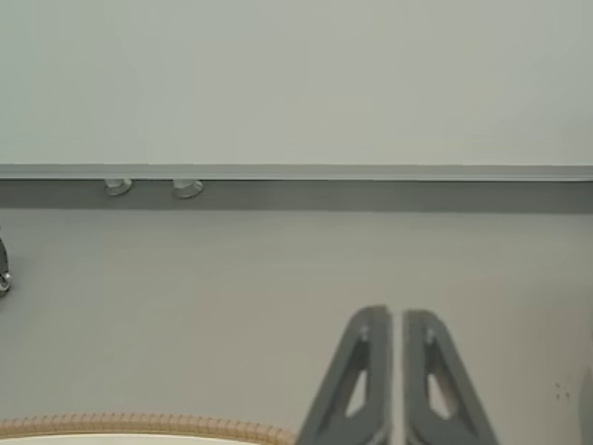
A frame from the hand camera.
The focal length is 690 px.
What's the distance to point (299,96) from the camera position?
730 millimetres.
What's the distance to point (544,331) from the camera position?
644 millimetres.
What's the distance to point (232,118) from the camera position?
761 millimetres.
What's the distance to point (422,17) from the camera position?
654 millimetres.
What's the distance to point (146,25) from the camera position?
710 millimetres.
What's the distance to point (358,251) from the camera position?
771 millimetres.
